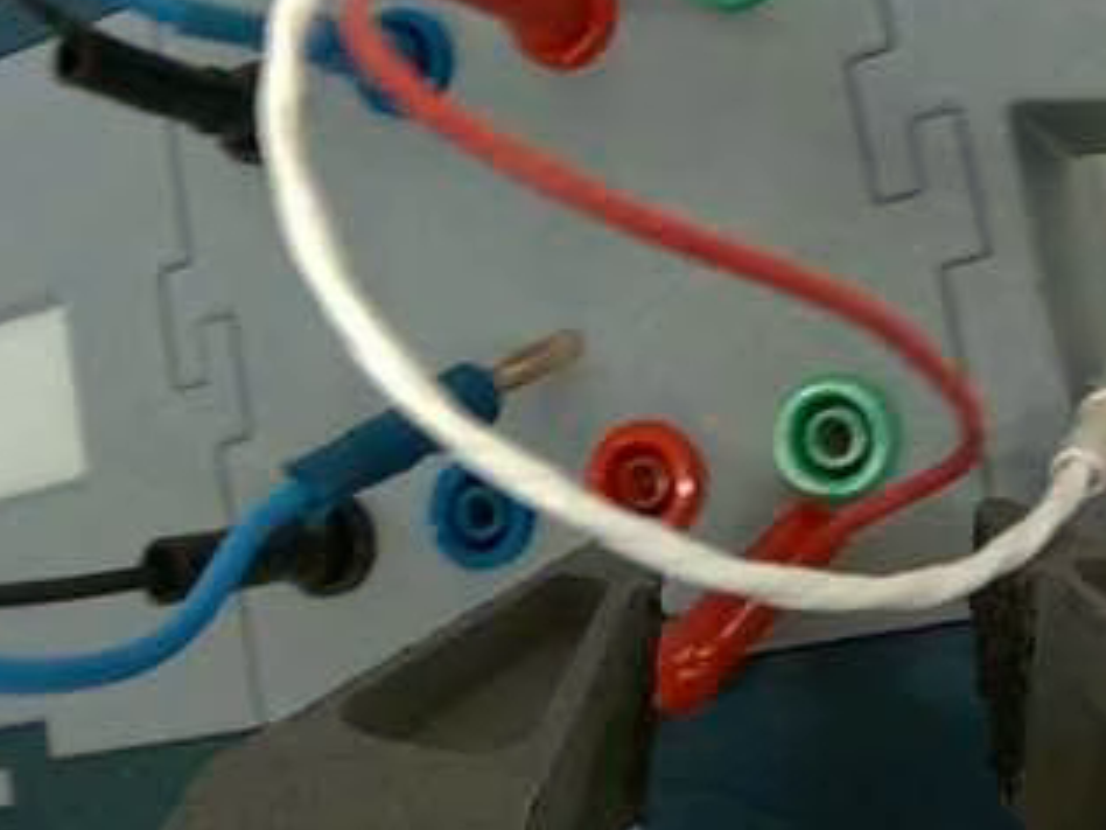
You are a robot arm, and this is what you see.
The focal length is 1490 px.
Prompt: How far off is the green socket from whoever took this picture? Roughly is fine.
Response: 6 inches

